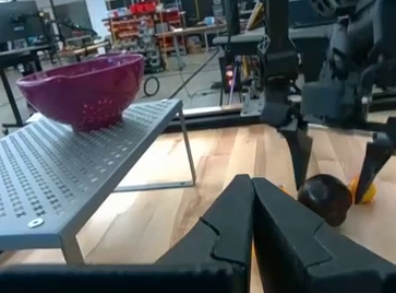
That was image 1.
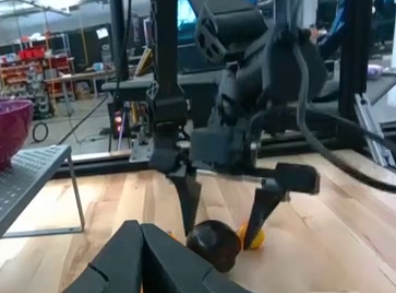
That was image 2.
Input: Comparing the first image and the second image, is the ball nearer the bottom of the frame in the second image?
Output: yes
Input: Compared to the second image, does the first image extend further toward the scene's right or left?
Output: left
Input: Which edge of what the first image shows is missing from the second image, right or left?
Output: left
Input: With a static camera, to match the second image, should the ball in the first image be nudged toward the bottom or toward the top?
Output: toward the bottom
